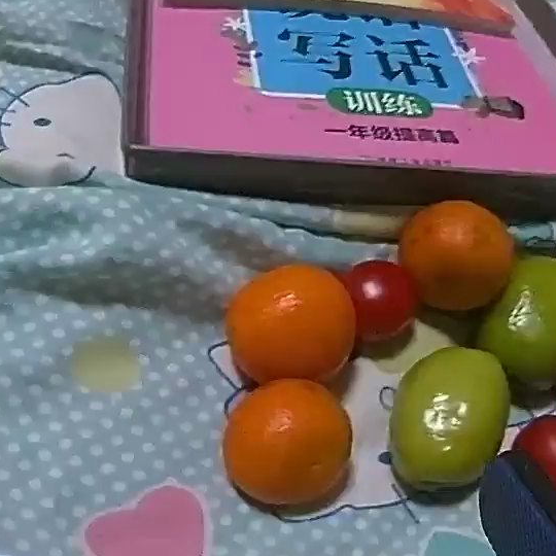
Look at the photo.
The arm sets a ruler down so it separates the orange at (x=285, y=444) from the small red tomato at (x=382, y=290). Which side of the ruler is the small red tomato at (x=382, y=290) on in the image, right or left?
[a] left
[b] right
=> [b] right
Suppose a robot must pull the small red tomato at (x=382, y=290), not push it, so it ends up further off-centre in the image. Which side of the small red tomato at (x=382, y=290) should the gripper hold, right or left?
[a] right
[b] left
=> [a] right
